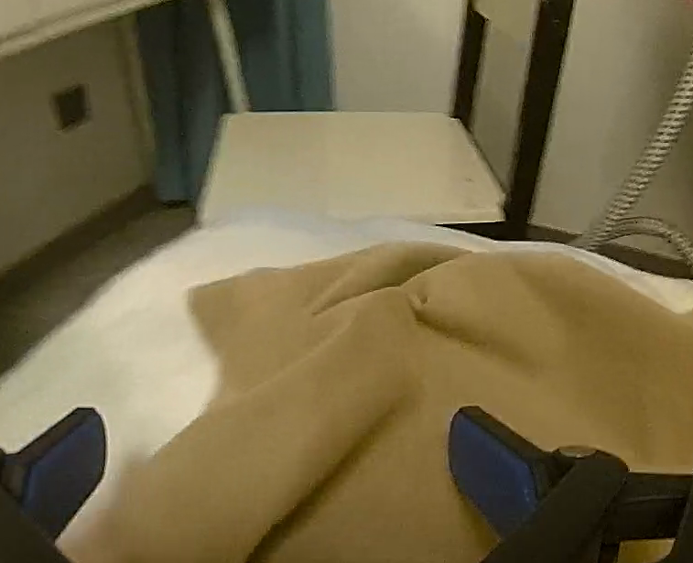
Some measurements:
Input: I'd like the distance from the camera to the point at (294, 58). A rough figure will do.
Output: around 141 cm
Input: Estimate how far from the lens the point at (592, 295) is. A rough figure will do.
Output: around 15 cm
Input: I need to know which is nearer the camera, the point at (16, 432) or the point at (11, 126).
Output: the point at (16, 432)
